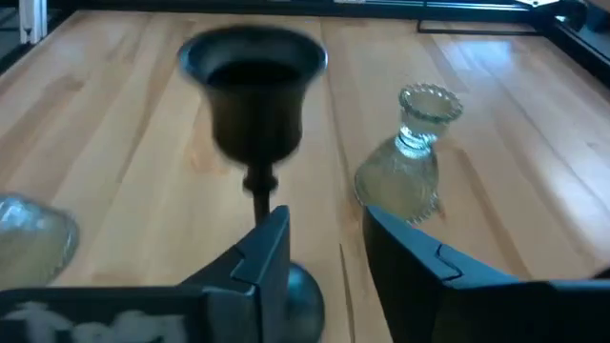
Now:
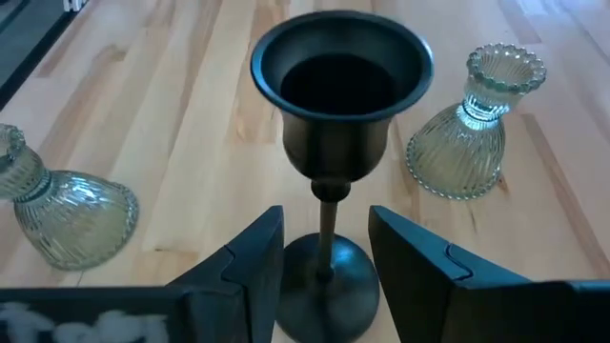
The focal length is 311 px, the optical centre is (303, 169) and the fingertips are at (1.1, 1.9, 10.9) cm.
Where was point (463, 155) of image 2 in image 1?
[402, 182]
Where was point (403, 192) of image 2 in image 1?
[352, 219]
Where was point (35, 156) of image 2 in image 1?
out of view
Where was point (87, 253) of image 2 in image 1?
[19, 281]
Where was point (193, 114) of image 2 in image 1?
[150, 141]
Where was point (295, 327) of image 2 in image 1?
out of view
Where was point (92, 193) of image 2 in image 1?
[29, 219]
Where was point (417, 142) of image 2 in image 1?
[363, 172]
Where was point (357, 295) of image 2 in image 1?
[301, 321]
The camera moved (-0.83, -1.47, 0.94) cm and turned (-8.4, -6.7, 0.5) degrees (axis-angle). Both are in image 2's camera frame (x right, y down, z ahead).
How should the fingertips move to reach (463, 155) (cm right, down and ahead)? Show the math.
In image 1: (402, 182)
Lens distortion: small
Corrected for the turn = (402, 182) rotated by (8.4, 6.7, -0.5) degrees = (444, 135)
Disparity in y = 135 - 155 = -20 px
Pixels from centre = 135 - 169 = -34 px
Depth = (focal length * move down - pixels from centre * move ahead) / disparity = (311 * (-1.47) - (-34) * 0.94) / (-20) = (-457.17 - (-31.96)) / (-20) = -425.21 / (-20) = 21.3 cm
Right of the camera = (x - centre x) * depth / focal length = (463 - 303) * 21.3 / 311 = 11.0 cm
Down from the camera = (y - centre y) * depth / focal length = (155 - 169) * 21.3 / 311 = -1.0 cm
Offset = (right, down, depth) - fingertips = (11.0, -1.0, 21.3) - (1.1, 1.9, 10.9) = (9.9, -2.9, 10.4) cm
Between the fingers? no
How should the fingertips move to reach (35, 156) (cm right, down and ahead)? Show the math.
In image 1: out of view, so can't triangulate
Depth ≈ 16.8 cm
Right of the camera ≈ -14.7 cm
Down from the camera ≈ -0.7 cm
Offset = (right, down, depth) - fingertips = (-14.7, -0.7, 16.8) - (1.1, 1.9, 10.9) = (-15.8, -2.6, 5.9) cm
Between the fingers? no
